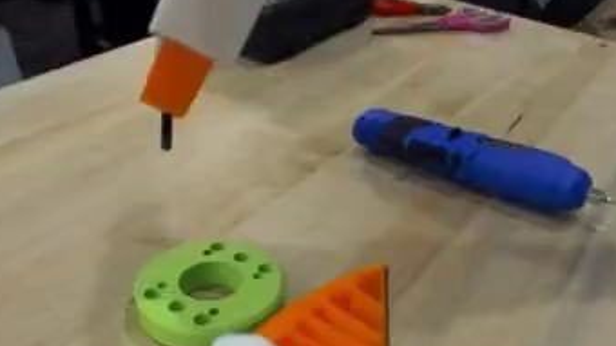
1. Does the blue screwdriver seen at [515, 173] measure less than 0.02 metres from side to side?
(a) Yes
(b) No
(b) No
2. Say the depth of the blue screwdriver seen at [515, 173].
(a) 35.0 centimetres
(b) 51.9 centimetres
(b) 51.9 centimetres
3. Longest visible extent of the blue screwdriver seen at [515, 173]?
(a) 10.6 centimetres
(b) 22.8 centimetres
(b) 22.8 centimetres
